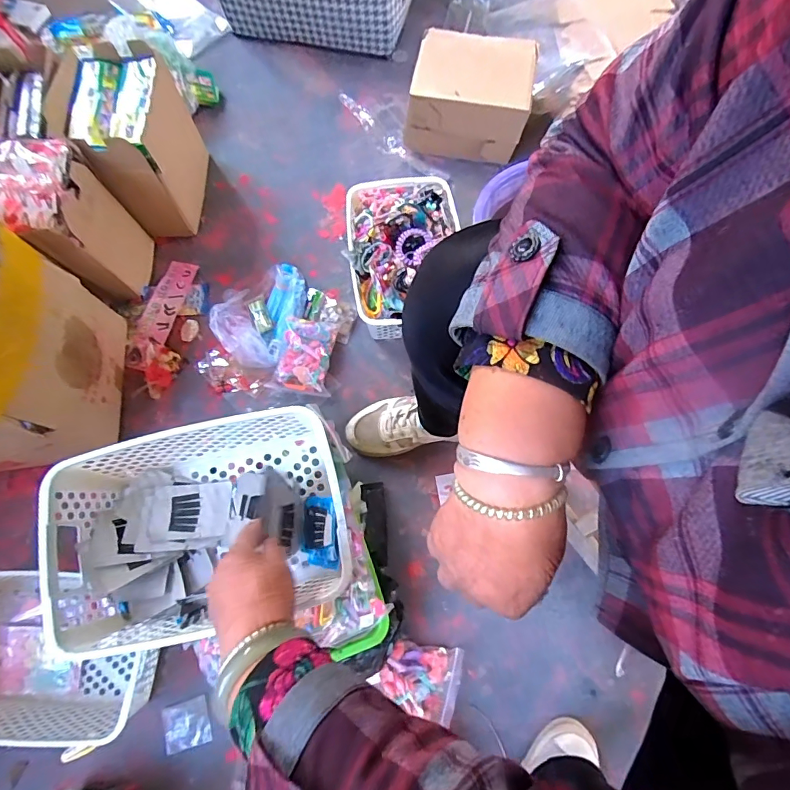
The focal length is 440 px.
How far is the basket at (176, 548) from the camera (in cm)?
47.2
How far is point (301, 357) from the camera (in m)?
0.777
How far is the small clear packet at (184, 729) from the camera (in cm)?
63.6
